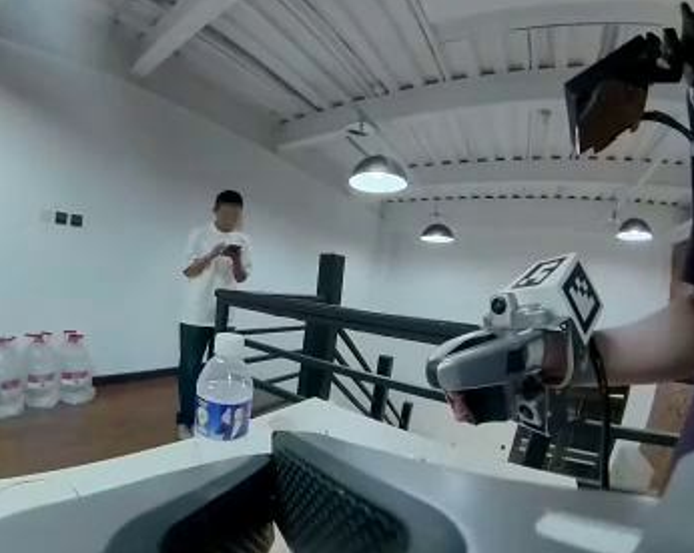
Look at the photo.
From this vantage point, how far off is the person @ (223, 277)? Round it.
175 centimetres

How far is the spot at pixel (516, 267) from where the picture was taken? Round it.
455 centimetres

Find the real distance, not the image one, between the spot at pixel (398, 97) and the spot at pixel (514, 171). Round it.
202 centimetres

